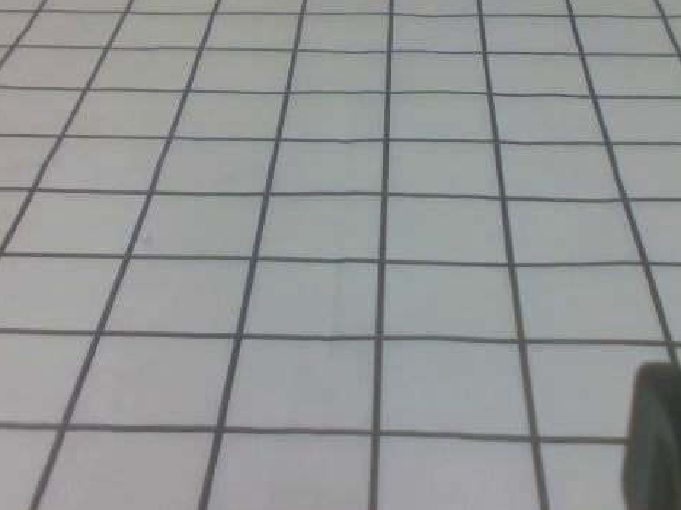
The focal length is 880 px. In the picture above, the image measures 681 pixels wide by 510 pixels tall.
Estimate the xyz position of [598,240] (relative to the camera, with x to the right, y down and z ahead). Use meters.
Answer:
(0.096, -0.005, 0.326)

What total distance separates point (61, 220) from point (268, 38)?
0.158 m

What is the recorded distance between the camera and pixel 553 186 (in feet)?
1.152

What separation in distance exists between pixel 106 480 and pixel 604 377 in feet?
0.508

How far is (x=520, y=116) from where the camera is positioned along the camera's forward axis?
1.277ft

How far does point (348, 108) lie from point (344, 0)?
0.344 feet

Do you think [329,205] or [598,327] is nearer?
[598,327]

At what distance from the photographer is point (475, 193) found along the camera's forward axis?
1.146 ft

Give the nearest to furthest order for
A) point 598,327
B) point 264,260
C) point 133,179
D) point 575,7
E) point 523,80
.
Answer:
1. point 598,327
2. point 264,260
3. point 133,179
4. point 523,80
5. point 575,7

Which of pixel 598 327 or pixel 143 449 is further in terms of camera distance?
pixel 598 327

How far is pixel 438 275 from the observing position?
315 mm

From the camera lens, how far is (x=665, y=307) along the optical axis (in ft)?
0.984

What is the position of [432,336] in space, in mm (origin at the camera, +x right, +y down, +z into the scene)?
(31, 27, 293)

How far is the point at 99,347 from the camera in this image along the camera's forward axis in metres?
0.295

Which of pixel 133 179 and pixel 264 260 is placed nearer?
pixel 264 260

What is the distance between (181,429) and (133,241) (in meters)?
0.093

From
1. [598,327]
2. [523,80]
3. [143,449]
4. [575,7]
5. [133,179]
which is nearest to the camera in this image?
[143,449]

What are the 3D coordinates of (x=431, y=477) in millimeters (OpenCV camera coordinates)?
(26, 64, 253)

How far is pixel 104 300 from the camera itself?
0.312 m

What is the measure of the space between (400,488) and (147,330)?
0.105m

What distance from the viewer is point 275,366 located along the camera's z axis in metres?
0.286

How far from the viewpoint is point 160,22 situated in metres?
0.464

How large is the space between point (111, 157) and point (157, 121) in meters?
0.031
